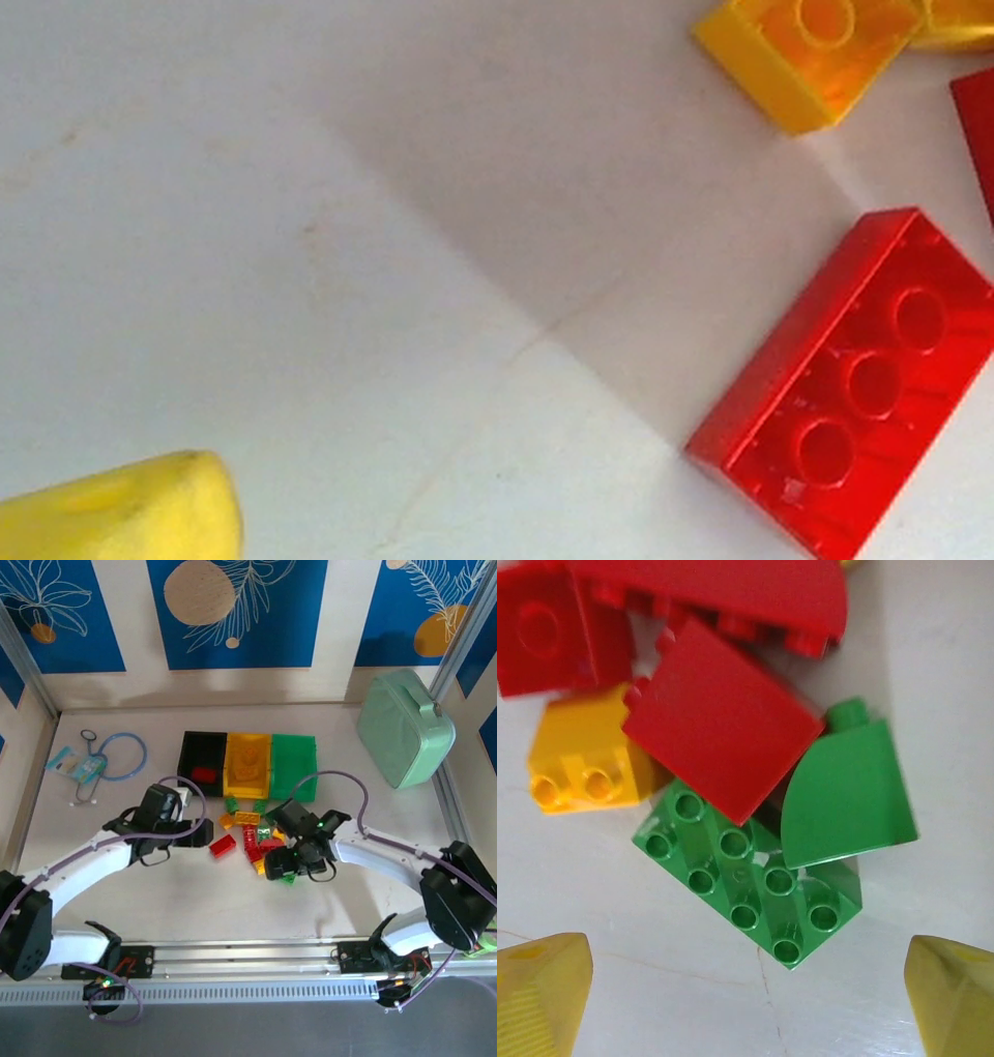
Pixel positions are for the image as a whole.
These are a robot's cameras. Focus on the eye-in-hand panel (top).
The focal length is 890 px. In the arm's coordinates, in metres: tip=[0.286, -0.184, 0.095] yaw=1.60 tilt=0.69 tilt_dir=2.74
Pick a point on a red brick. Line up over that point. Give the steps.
Red brick: pixel (850, 382)
Where the gripper would land: (498, 418)
Error right in the image: about 0.062 m
Error up in the image: about 0.006 m
Image right, in the arm's axes = (cos(yaw), sin(yaw)) = (cos(1.60), sin(1.60)) = (-0.029, 1.000)
Image up, in the arm's axes = (-sin(yaw), cos(yaw)) = (-1.000, -0.029)
Move = error right * image right + error up * image up = 0.062 * (-0.029, 1.000) + 0.006 * (-1.000, -0.029) = (-0.008, 0.062) m
Goal = tip + move = (0.286, -0.184) + (-0.008, 0.062) = (0.278, -0.122) m
Length of the move = sqrt((-0.008)^2 + 0.062^2) = 0.063 m
Lined up before moving (within 0.02 m)? 0.063 >= 0.02, so no
